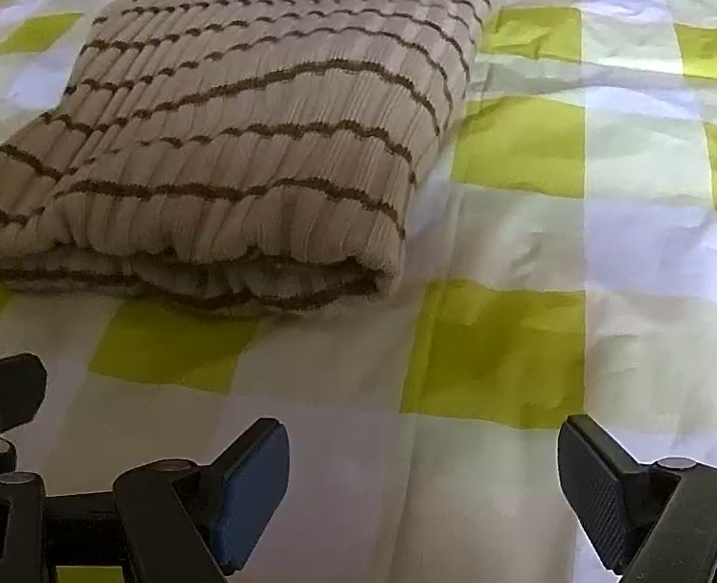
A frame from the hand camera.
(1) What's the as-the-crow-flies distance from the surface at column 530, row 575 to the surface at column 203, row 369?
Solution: 12 centimetres
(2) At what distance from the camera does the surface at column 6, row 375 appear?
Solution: 17 centimetres
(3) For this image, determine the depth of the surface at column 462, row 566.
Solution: 18 centimetres
